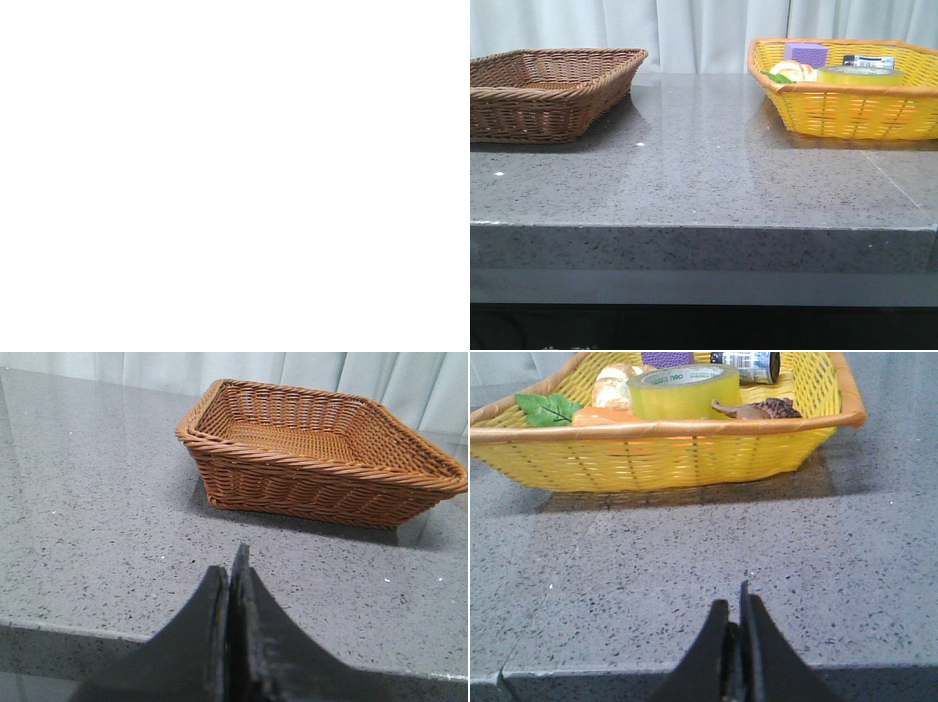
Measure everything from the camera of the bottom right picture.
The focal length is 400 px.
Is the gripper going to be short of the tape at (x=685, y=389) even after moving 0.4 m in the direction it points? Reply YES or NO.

NO.

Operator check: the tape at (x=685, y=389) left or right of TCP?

Left.

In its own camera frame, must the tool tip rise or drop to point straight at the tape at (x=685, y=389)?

Up.

